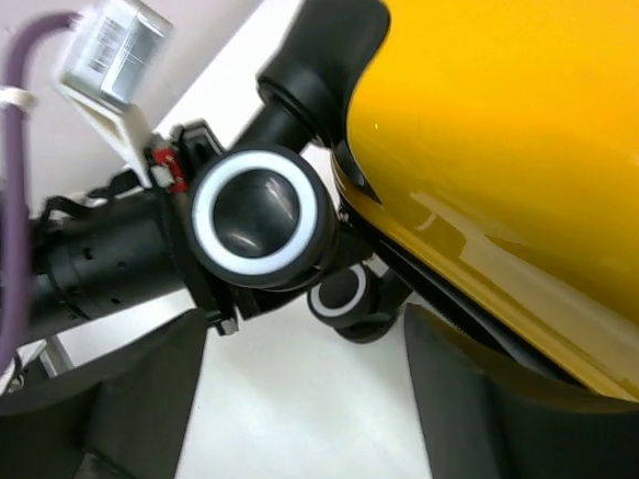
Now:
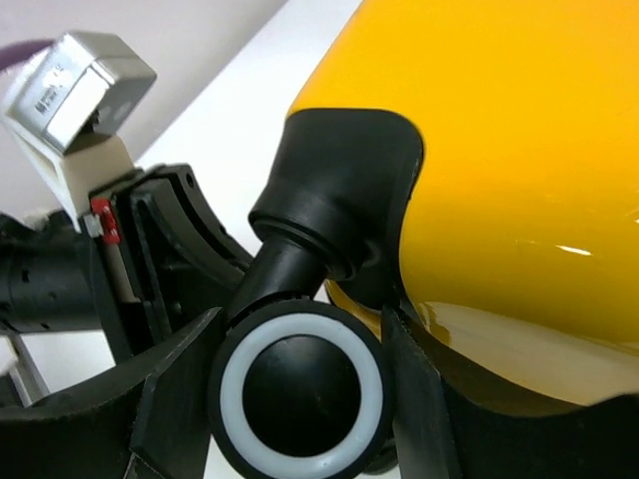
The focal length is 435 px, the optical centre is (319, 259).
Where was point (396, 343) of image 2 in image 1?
on the gripper
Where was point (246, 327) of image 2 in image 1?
moved
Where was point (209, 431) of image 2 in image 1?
on the gripper
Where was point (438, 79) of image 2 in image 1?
out of view
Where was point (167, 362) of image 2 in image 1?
on the gripper
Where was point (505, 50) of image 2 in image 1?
out of view
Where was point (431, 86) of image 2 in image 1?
out of view
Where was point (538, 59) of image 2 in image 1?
out of view
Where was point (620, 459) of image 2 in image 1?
on the gripper
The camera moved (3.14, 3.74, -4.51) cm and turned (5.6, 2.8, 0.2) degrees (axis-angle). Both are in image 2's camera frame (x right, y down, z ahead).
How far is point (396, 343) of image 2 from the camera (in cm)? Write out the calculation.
Match in image 1: it moves with the camera, so can't triangulate
Depth ≈ 11.7 cm
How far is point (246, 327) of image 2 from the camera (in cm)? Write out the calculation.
Match in image 1: it moved, so can't triangulate
Depth ≈ 12.0 cm
